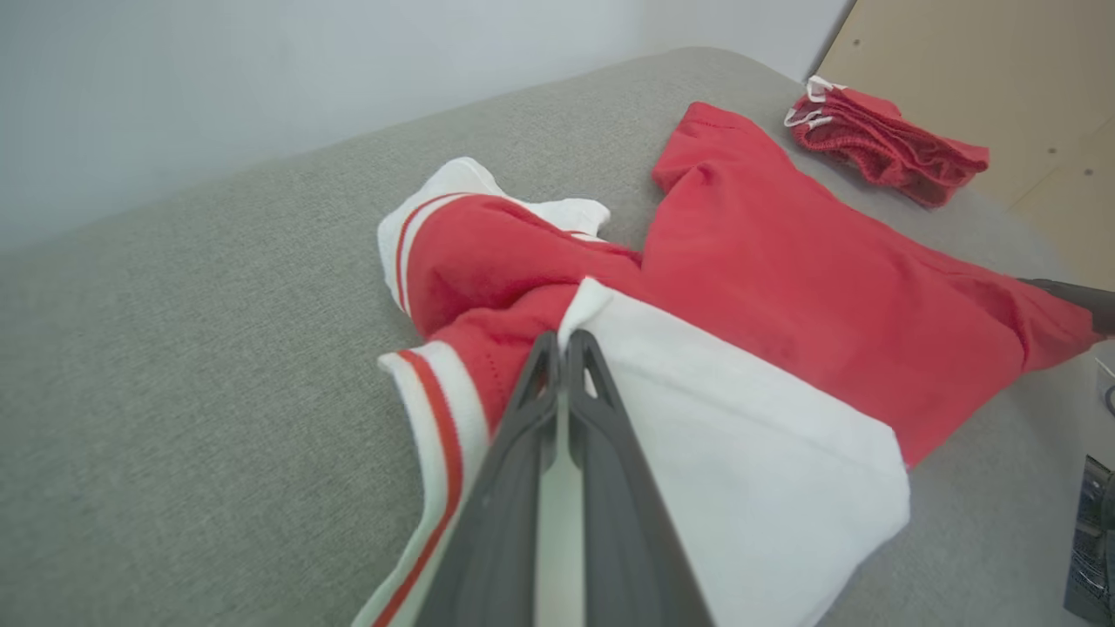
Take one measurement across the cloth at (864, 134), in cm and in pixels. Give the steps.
Actual span ~ 14.1 cm
Opposite edges: (797, 102), (966, 183)
Span in pixels = sqrt((966 - 797)**2 + (183 - 102)**2) = 187 px
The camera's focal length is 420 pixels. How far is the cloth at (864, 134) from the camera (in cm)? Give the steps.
Depth = focal length * actual span / span in pixels = 420 * 14.1 / 187 = 31.7 cm
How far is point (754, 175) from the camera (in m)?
0.267
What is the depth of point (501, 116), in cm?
31.6
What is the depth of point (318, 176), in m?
0.244
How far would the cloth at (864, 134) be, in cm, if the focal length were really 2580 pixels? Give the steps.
Depth = focal length * actual span / span in pixels = 2580 * 14.1 / 187 = 194.5 cm
